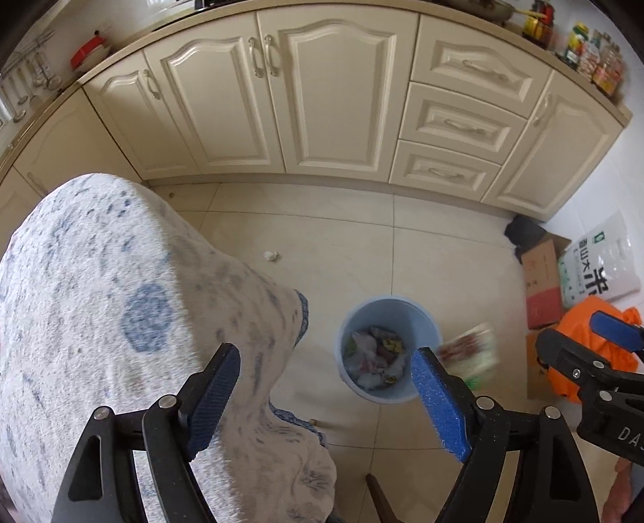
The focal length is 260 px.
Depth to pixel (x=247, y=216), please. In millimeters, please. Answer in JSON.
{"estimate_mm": 989}
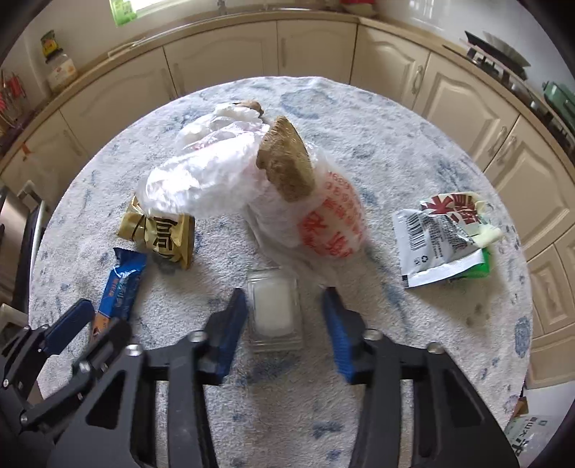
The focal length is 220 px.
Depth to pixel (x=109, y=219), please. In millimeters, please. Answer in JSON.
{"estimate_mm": 153}
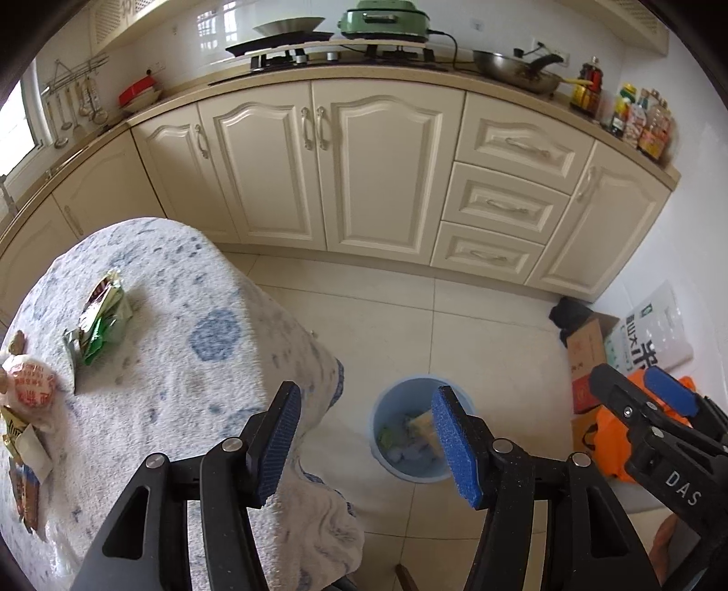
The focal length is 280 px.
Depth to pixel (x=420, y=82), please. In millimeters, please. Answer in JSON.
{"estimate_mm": 514}
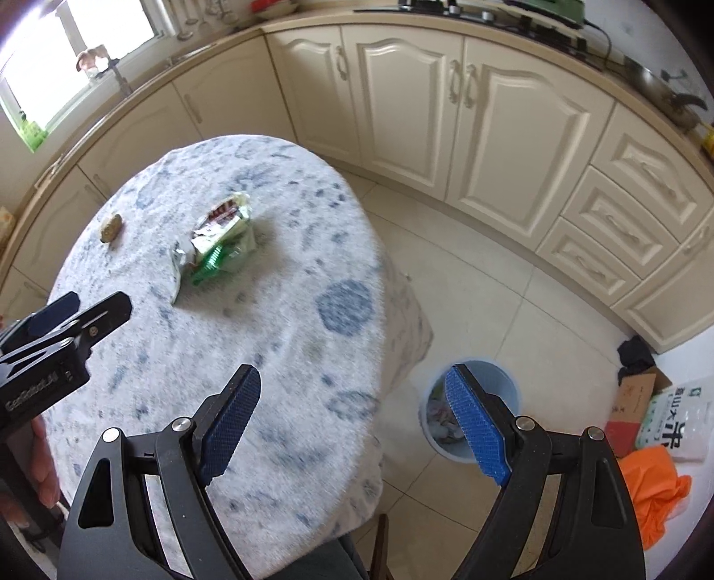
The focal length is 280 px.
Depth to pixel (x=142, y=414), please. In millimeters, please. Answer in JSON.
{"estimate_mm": 158}
